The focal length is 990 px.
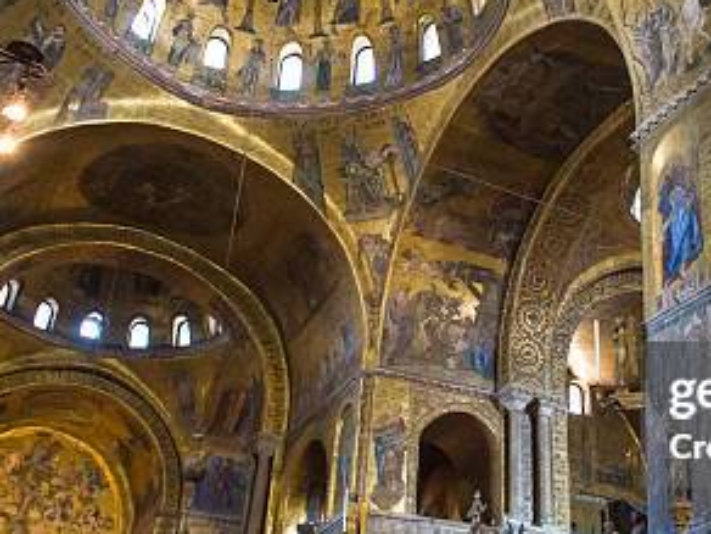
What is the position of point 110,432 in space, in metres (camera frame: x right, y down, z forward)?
(-6.67, 4.58, 28.85)

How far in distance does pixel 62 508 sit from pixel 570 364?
16237mm

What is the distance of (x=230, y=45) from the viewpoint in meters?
20.6

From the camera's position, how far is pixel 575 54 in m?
16.4

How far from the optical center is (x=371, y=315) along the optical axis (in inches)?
767

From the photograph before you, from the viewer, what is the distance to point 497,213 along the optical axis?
1945 cm

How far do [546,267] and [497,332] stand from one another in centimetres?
166

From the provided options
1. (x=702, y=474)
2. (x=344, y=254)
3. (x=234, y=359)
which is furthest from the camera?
(x=234, y=359)

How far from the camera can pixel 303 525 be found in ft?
64.0

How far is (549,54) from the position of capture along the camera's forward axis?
16582mm

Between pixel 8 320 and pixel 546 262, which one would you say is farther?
pixel 8 320

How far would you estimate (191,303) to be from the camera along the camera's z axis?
2684 centimetres

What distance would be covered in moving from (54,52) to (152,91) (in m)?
1.90

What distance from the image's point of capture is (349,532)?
17597 mm

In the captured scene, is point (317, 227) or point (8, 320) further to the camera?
point (8, 320)

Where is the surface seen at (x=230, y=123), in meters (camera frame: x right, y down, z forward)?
(-2.41, -2.82, 19.91)

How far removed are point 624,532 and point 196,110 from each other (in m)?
12.2

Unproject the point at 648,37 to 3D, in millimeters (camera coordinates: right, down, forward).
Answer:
(3951, -3103, 12887)

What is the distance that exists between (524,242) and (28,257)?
34.3 feet

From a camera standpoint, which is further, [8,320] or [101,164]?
[8,320]

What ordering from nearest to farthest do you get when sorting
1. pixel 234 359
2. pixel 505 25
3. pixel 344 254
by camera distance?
pixel 505 25 → pixel 344 254 → pixel 234 359

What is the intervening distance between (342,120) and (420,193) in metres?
2.19

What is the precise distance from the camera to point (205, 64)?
20.2 meters
